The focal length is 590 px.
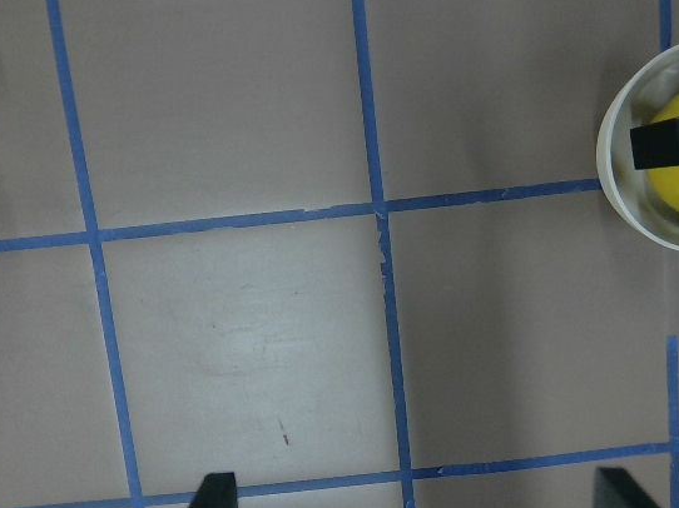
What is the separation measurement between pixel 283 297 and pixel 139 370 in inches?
5.67

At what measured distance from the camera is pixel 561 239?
0.49 m

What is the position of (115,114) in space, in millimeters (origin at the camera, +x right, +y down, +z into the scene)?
(-179, -112, 484)

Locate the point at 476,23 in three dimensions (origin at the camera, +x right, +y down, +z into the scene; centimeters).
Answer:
(10.7, -18.1, 45.8)

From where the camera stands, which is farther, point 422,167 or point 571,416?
point 571,416

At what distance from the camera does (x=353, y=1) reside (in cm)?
46.0

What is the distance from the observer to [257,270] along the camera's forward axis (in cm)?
50.3

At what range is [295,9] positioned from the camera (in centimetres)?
46.3

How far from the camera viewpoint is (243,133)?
0.48m

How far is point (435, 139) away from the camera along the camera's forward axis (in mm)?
476

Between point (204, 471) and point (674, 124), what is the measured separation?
0.47 metres

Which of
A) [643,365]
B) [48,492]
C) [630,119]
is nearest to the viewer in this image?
[630,119]

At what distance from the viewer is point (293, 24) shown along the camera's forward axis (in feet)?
1.53

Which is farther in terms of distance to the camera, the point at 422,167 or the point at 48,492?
the point at 48,492

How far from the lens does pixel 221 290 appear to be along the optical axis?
19.95 inches

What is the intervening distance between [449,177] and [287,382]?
8.91 inches

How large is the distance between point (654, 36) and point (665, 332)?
0.812 ft

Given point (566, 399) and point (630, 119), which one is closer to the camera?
point (630, 119)

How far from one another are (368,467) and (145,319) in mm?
237

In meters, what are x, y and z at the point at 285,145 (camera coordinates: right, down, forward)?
(-0.044, -0.088, 0.483)

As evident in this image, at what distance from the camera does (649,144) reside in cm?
39.1

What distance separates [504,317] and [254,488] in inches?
10.80

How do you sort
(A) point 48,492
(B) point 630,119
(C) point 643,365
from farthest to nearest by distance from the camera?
(A) point 48,492
(C) point 643,365
(B) point 630,119
